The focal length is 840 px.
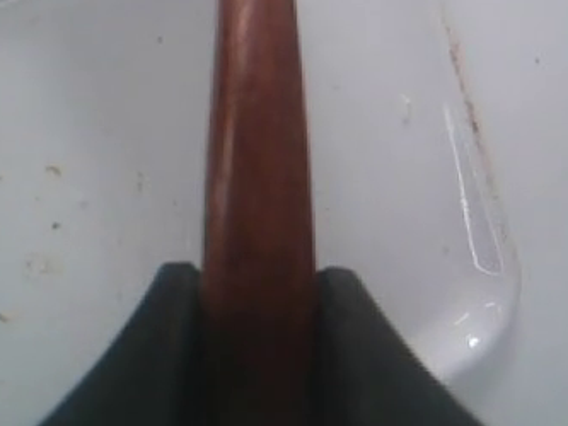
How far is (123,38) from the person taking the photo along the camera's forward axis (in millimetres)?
239

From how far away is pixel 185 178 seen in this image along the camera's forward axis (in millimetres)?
256

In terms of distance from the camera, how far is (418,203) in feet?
0.978

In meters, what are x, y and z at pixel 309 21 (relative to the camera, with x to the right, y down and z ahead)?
(0.008, -0.061, 0.264)

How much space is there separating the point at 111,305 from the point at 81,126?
2.17 inches

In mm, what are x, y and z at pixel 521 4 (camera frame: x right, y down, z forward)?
(85, -75, 299)

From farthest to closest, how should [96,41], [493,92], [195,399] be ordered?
1. [493,92]
2. [96,41]
3. [195,399]

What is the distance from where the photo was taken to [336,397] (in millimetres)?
88

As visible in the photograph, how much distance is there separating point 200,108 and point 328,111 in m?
0.045

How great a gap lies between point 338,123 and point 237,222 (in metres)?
0.174

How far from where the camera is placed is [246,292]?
0.350ft

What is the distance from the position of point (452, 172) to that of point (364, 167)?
37 millimetres

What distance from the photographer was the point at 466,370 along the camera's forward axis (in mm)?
324

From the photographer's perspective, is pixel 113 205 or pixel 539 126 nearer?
pixel 113 205

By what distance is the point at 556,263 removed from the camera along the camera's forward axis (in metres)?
0.333

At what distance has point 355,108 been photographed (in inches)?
10.96

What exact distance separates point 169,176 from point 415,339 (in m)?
0.114

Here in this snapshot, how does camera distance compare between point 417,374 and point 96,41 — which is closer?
point 417,374

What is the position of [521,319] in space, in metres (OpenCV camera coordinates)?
(0.090, 0.040, 0.330)

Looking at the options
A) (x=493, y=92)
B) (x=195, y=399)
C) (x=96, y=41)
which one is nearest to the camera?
(x=195, y=399)

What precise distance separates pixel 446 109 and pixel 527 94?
0.036 metres

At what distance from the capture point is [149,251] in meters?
0.256

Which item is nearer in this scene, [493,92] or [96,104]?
[96,104]
